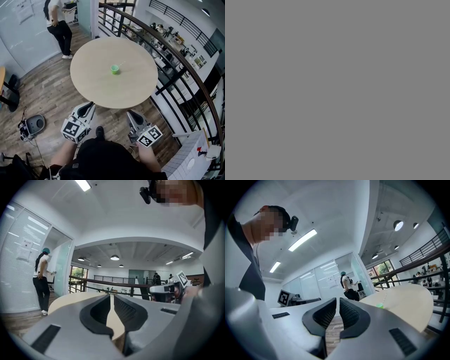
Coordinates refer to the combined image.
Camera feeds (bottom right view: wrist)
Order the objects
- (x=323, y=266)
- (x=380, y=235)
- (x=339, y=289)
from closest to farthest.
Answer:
(x=339, y=289), (x=323, y=266), (x=380, y=235)

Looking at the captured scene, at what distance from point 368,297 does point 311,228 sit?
2.91 meters

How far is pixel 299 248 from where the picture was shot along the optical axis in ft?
7.64

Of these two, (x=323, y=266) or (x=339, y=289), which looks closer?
(x=339, y=289)

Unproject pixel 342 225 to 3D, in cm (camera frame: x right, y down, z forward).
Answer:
(20.0, -204.8, 200.4)

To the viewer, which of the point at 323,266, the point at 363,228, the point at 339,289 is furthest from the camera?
the point at 323,266

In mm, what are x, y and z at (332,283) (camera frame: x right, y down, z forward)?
(-208, 516, 2108)

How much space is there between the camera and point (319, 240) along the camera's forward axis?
2410 millimetres

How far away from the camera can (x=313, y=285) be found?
7.297ft

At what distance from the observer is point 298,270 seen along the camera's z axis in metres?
2.61

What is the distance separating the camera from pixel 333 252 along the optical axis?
2400 millimetres

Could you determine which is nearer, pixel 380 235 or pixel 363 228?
pixel 363 228

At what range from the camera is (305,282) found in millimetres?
2330

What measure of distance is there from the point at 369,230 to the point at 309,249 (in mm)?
2861

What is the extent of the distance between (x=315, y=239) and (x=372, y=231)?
3.48 m

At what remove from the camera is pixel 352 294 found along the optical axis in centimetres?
158.4

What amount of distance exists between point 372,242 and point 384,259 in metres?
2.61

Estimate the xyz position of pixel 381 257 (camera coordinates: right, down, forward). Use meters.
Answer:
(4.377, -1.286, 4.451)

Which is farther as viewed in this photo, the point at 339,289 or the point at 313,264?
the point at 313,264

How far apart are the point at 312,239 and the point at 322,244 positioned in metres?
0.61

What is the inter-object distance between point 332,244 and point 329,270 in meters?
1.36

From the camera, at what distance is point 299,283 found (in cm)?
238.7

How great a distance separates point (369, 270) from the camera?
5209mm
